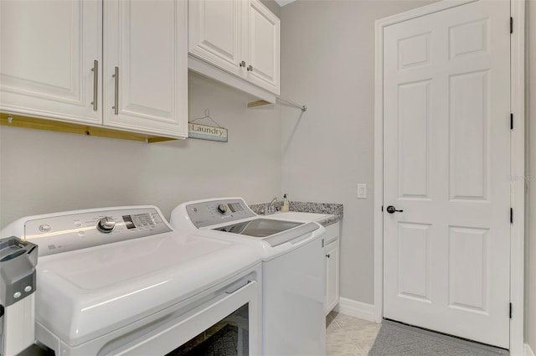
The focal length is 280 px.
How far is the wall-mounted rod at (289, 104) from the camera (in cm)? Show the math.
Endpoints: (276, 98), (307, 109)
True size ≈ 30.1 cm
Apparent size = √((307 − 276)² + (109 − 98)²) = 33 px
Distance from the camera = focal length × true size / apparent size = 280 × 30.1 / 33 = 255.4 cm
